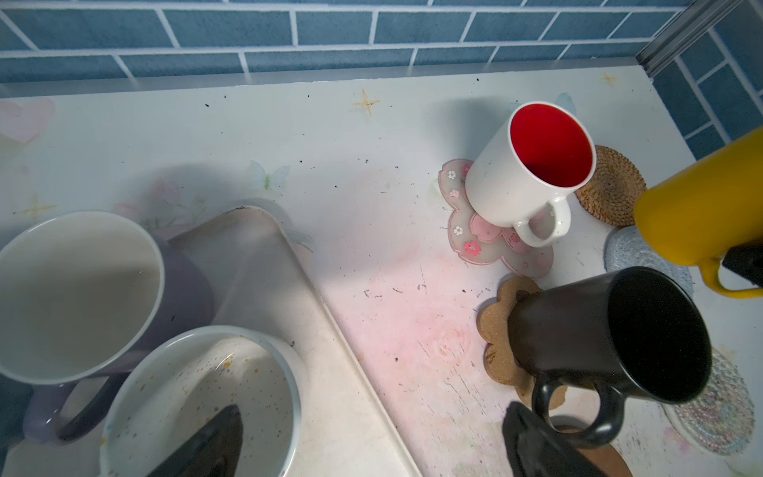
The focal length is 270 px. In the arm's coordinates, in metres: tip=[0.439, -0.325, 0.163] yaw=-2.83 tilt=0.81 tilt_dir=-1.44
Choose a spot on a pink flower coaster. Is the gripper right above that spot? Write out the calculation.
Pink flower coaster: pixel (483, 242)
Going straight down, the gripper lands at: (342, 372)
Offset right in the image ≈ 0.147 m
Offset up in the image ≈ 0.119 m
Image right, in the arm's axes = (cos(yaw), sin(yaw)) = (cos(-2.83), sin(-2.83)) = (-0.952, -0.307)
Image up, in the arm's axes = (-sin(yaw), cos(yaw)) = (0.307, -0.952)
Move = offset right × image right + offset up × image up = 0.147 × (-0.952, -0.307) + 0.119 × (0.307, -0.952) = (-0.103, -0.158) m
Target = tip + move = (0.439, -0.325) + (-0.103, -0.158) = (0.336, -0.483) m
Distance to move = √((-0.103)² + (-0.158)²) = 0.189 m
Lined up (within 0.02 m)? 0.189 ≥ 0.02, so no
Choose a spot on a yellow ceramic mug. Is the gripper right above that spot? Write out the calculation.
Yellow ceramic mug: pixel (687, 214)
Going straight down, the gripper lands at: (342, 372)
Offset right in the image ≈ 0.292 m
Offset up in the image ≈ 0.123 m
Image right, in the arm's axes = (cos(yaw), sin(yaw)) = (cos(-2.83), sin(-2.83)) = (-0.952, -0.307)
Image up, in the arm's axes = (-sin(yaw), cos(yaw)) = (0.307, -0.952)
Move = offset right × image right + offset up × image up = 0.292 × (-0.952, -0.307) + 0.123 × (0.307, -0.952) = (-0.240, -0.207) m
Target = tip + move = (0.439, -0.325) + (-0.240, -0.207) = (0.199, -0.532) m
Distance to move = √((-0.240)² + (-0.207)²) = 0.317 m
Lined up (within 0.02 m)? 0.317 ≥ 0.02, so no
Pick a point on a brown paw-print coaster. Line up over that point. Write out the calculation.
Brown paw-print coaster: pixel (502, 368)
Going straight down, the gripper lands at: (342, 372)
Offset right in the image ≈ 0.151 m
Offset up in the image ≈ 0.001 m
Image right, in the arm's axes = (cos(yaw), sin(yaw)) = (cos(-2.83), sin(-2.83)) = (-0.952, -0.307)
Image up, in the arm's axes = (-sin(yaw), cos(yaw)) = (0.307, -0.952)
Move = offset right × image right + offset up × image up = 0.151 × (-0.952, -0.307) + 0.001 × (0.307, -0.952) = (-0.143, -0.047) m
Target = tip + move = (0.439, -0.325) + (-0.143, -0.047) = (0.296, -0.372) m
Distance to move = √((-0.143)² + (-0.047)²) = 0.151 m
Lined up before moving (within 0.02 m)? 0.151 ≥ 0.02, so no
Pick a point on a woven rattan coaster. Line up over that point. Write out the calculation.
Woven rattan coaster: pixel (610, 194)
Going straight down, the gripper lands at: (342, 372)
Offset right in the image ≈ 0.329 m
Offset up in the image ≈ 0.189 m
Image right, in the arm's axes = (cos(yaw), sin(yaw)) = (cos(-2.83), sin(-2.83)) = (-0.952, -0.307)
Image up, in the arm's axes = (-sin(yaw), cos(yaw)) = (0.307, -0.952)
Move = offset right × image right + offset up × image up = 0.329 × (-0.952, -0.307) + 0.189 × (0.307, -0.952) = (-0.255, -0.281) m
Target = tip + move = (0.439, -0.325) + (-0.255, -0.281) = (0.184, -0.606) m
Distance to move = √((-0.255)² + (-0.281)²) = 0.379 m
Lined up before moving (within 0.02 m)? 0.379 ≥ 0.02, so no
